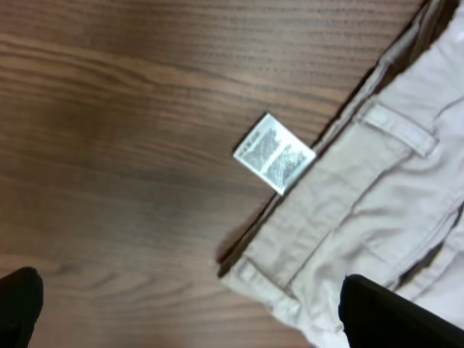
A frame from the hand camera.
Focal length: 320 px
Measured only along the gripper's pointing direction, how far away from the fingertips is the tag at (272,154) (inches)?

5.1

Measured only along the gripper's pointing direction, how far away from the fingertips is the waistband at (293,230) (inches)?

4.8

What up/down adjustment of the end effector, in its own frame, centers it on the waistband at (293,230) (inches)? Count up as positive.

-2.7

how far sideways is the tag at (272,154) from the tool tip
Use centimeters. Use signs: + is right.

5.4

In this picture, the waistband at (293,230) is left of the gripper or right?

right

